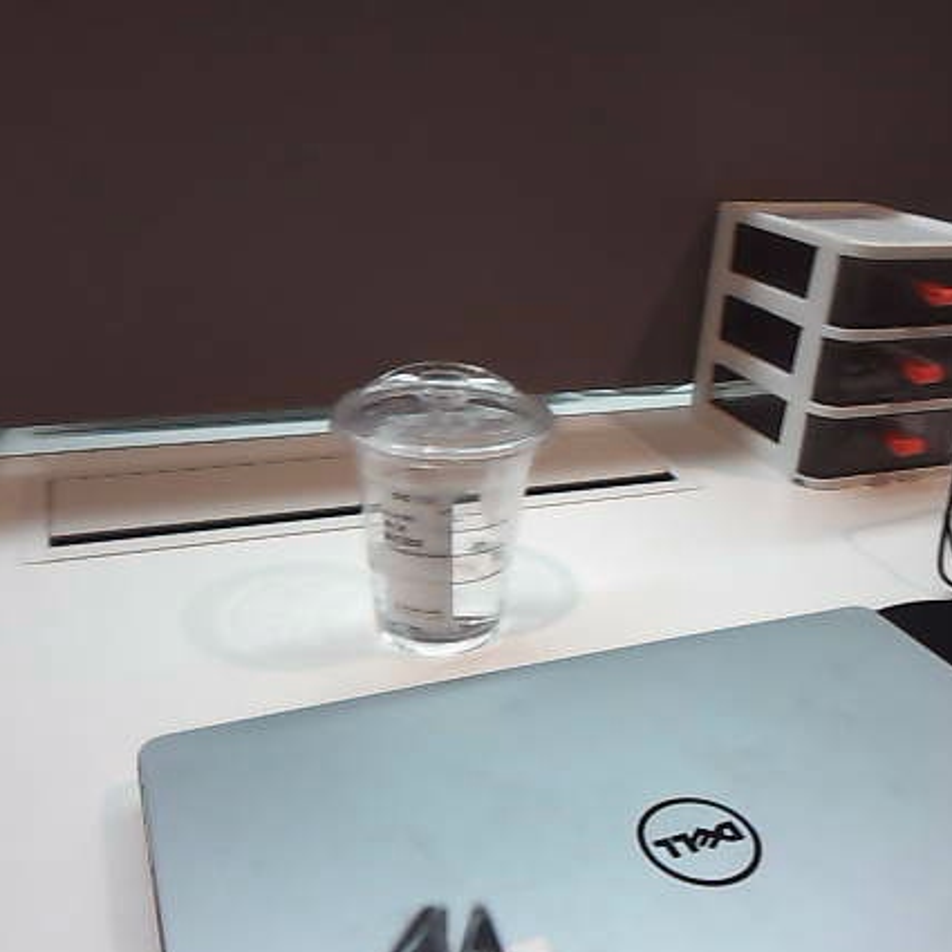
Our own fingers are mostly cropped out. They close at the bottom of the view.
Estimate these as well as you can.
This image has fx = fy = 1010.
Follow the gripper's pointing line: does it get within 0.04 m of the lid at (428, 408)? Return a boolean.
false
How far forward must the end effector still travel before its fingertips draw level with the lid at (428, 408)? Give it in metres.
0.343 m
Should the end effector go left or right so it's aligned with the laptop at (787, 850)?
right
How far does the hand have to reach forward to get level with the laptop at (787, 850)? Give it in metres.
0.175 m
